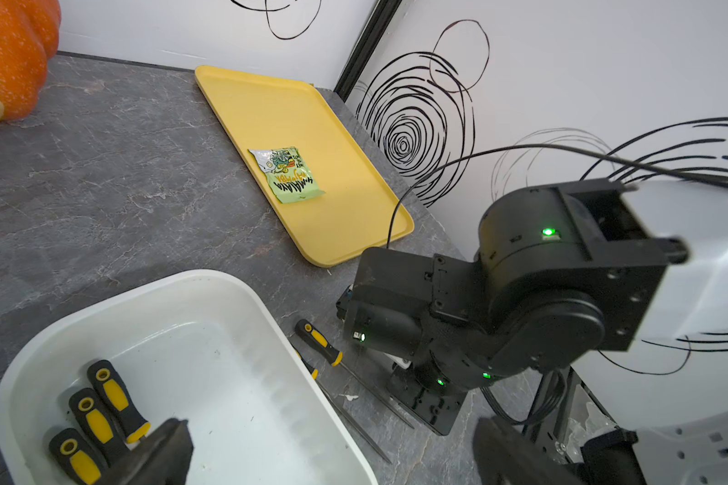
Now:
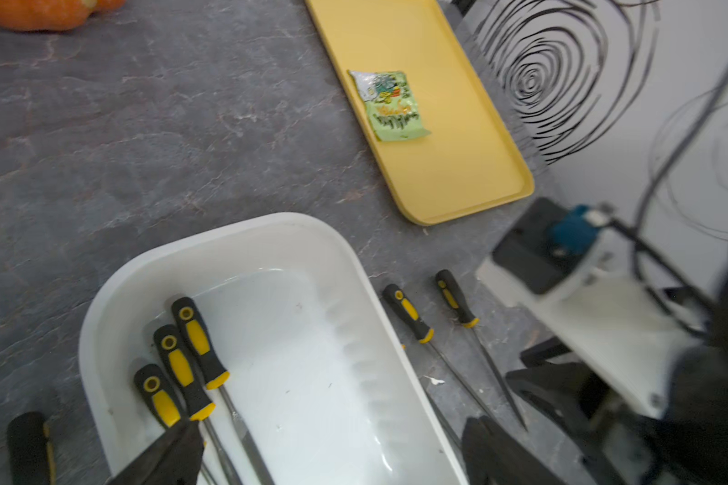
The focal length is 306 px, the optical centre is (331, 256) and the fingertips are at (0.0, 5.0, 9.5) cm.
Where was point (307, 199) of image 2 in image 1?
[219, 258]
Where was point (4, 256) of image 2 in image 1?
out of view
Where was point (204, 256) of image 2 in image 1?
[117, 319]
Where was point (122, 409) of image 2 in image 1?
[41, 475]
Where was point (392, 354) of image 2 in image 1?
[301, 378]
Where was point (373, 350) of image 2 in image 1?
[285, 378]
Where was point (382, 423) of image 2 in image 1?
[303, 441]
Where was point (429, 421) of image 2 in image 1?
[334, 424]
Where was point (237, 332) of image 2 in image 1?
[157, 384]
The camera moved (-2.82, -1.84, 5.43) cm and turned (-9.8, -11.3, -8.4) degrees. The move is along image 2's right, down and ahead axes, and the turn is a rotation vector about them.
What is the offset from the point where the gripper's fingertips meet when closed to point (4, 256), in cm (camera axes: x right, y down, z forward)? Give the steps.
Same point in image 1: out of view, so can't triangulate
Depth by eye ≈ 19.2 cm
Right of the camera = (x - centre x) × depth / focal length = (4 - 331) × 19.2 / 306 = -20.5 cm
Down from the camera = (y - centre y) × depth / focal length = (256 - 256) × 19.2 / 306 = 0.0 cm
From the fingertips = (right, down, depth) - fingertips = (-20.5, 0.0, 19.2) - (0.0, 5.0, 9.5) = (-20.5, -5.0, 9.7) cm
Between the fingers? no
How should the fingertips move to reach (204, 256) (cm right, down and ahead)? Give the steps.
Same point in image 1: (117, 319)
Lens distortion: small, but non-square pixels can throw off triangulation
Depth by eye ≈ 19.4 cm
Right of the camera = (x - centre x) × depth / focal length = (204 - 331) × 19.4 / 306 = -8.1 cm
Down from the camera = (y - centre y) × depth / focal length = (256 - 256) × 19.4 / 306 = 0.0 cm
From the fingertips = (right, down, depth) - fingertips = (-8.1, 0.0, 19.4) - (0.0, 5.0, 9.5) = (-8.1, -5.0, 9.9) cm
Between the fingers? no
